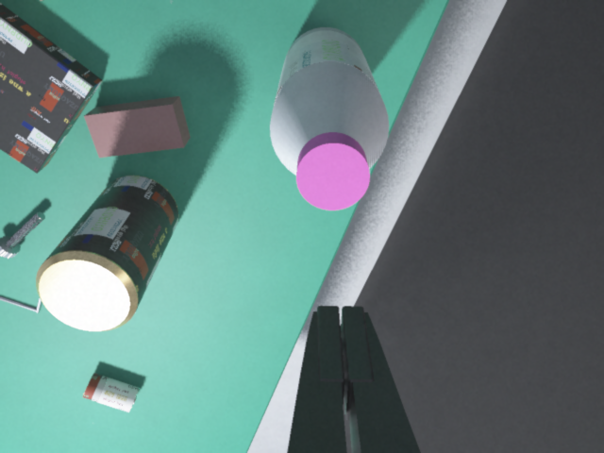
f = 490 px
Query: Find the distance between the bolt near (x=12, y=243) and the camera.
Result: It's roughly 43.1 cm from the lens.
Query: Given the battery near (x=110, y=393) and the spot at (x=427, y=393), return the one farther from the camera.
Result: I'd go with the spot at (x=427, y=393).
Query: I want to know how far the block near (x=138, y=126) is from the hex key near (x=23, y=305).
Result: Approximately 24.1 cm.
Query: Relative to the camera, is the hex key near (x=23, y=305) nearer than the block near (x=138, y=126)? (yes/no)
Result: No.
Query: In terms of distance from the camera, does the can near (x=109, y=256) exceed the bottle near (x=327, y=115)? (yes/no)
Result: Yes.
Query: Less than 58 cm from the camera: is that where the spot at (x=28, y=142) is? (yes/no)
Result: Yes.
